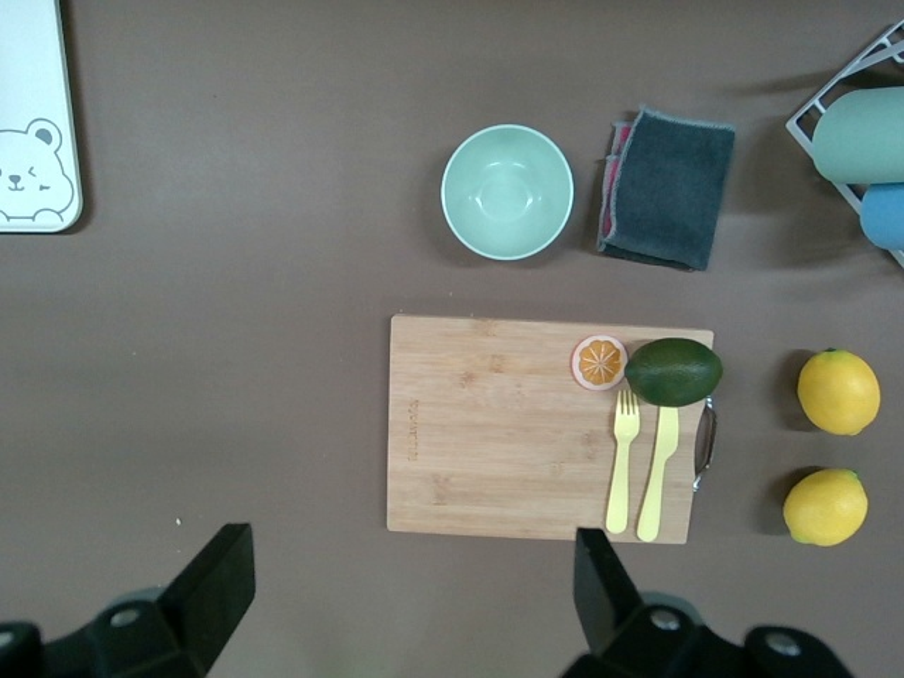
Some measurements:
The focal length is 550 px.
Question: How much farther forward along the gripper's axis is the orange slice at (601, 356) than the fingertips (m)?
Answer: 0.392m

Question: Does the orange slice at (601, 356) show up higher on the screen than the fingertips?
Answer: yes

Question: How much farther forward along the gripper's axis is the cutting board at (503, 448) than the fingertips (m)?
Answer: 0.405m

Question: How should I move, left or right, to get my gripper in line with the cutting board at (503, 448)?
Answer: right

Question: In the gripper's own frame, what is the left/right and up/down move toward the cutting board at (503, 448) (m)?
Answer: 0.065m right / 0.101m down

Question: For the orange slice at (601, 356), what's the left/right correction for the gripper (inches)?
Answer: 6.4in right

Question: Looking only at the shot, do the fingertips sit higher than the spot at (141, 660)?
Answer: yes

